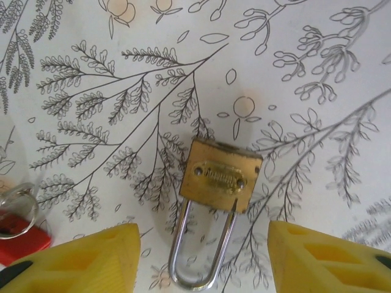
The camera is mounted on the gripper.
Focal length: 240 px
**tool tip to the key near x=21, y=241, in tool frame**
left by 3.4 inches, down by 0.8 inches, forward by 0.5 inches

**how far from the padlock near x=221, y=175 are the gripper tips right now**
around 0.9 inches

